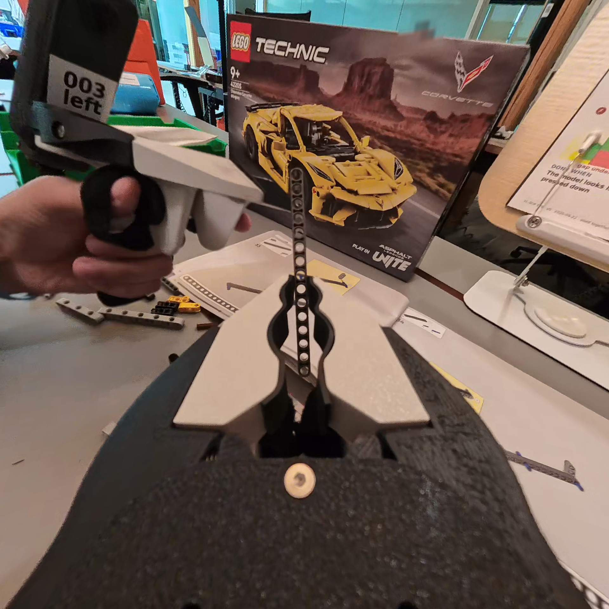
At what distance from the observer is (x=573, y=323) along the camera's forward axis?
0.358m

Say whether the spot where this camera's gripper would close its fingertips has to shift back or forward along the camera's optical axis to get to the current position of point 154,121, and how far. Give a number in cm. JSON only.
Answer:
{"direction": "forward", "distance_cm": 37.6}

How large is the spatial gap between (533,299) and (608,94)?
0.255m

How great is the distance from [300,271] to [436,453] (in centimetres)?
10.7

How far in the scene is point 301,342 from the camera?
0.511ft

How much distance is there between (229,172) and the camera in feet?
0.416

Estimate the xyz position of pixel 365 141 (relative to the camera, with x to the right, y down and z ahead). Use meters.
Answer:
(0.080, -0.212, 0.333)

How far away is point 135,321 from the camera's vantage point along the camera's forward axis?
0.269 m

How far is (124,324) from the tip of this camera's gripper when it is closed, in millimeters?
220

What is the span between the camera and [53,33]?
0.142 m

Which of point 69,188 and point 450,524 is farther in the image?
point 69,188

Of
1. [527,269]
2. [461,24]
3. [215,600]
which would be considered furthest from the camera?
[461,24]

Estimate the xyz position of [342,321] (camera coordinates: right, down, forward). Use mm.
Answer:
(14, 7, 98)

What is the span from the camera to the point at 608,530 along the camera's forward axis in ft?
0.611

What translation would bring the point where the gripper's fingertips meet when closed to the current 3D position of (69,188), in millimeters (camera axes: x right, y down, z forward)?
(-146, -58, 8)

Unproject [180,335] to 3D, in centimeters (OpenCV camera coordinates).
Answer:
(-12.8, 3.2, 26.5)

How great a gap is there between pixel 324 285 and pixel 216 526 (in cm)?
9.5

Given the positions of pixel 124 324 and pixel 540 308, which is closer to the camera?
pixel 124 324

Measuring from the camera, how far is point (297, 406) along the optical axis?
0.220 meters

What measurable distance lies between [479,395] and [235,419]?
0.281 metres

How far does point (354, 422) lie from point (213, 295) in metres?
0.277

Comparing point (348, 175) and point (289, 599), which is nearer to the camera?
point (289, 599)

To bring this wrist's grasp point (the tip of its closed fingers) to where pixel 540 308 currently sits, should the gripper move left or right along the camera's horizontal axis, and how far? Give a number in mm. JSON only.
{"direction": "right", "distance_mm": 350}

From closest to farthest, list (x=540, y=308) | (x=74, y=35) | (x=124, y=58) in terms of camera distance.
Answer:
(x=74, y=35), (x=124, y=58), (x=540, y=308)

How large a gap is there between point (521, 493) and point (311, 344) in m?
0.203

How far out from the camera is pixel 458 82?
26.1cm

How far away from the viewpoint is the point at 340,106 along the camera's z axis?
330 millimetres
